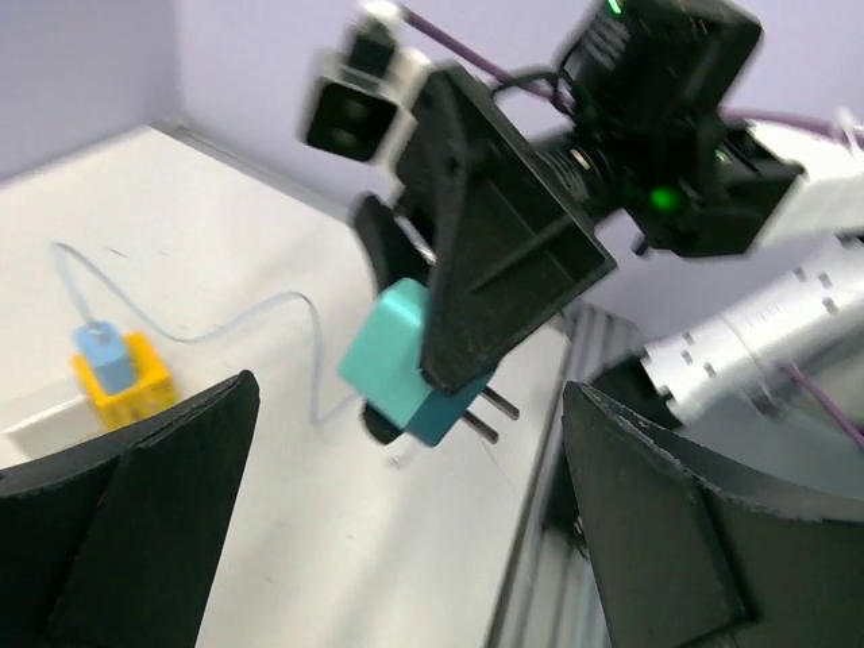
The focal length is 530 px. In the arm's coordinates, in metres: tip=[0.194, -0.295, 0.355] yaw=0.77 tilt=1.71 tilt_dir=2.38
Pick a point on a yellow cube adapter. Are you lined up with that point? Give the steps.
Yellow cube adapter: at (127, 384)
Going straight down, the gripper lands: below the picture
Offset right in the picture ≈ -0.174 m
Offset up in the picture ≈ 0.180 m
Picture right, in the arm's axes = (cos(yaw), sin(yaw)) = (cos(0.77), sin(0.77)) = (0.718, 0.696)
Picture up, in the arm's axes = (-sin(yaw), cos(yaw)) = (-0.696, 0.718)
Move = offset right × picture right + offset up × picture up = -0.174 × (0.718, 0.696) + 0.180 × (-0.696, 0.718) = (-0.250, 0.008) m
Target = tip + move = (0.194, -0.295) + (-0.250, 0.008) = (-0.056, -0.287) m
Length of the move = √((-0.250)² + 0.008²) = 0.250 m
Lined up (within 0.02 m)? 0.250 ≥ 0.02, so no
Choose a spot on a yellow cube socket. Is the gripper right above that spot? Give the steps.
Yellow cube socket: at (151, 394)
Going straight down, the gripper lands: below the picture
Offset right in the picture ≈ -0.159 m
Offset up in the picture ≈ 0.189 m
Picture right, in the arm's axes = (cos(yaw), sin(yaw)) = (cos(0.77), sin(0.77)) = (0.718, 0.696)
Picture up, in the arm's axes = (-sin(yaw), cos(yaw)) = (-0.696, 0.718)
Move = offset right × picture right + offset up × picture up = -0.159 × (0.718, 0.696) + 0.189 × (-0.696, 0.718) = (-0.246, 0.025) m
Target = tip + move = (0.194, -0.295) + (-0.246, 0.025) = (-0.052, -0.270) m
Length of the move = √((-0.246)² + 0.025²) = 0.247 m
Lined up (within 0.02 m)? 0.247 ≥ 0.02, so no
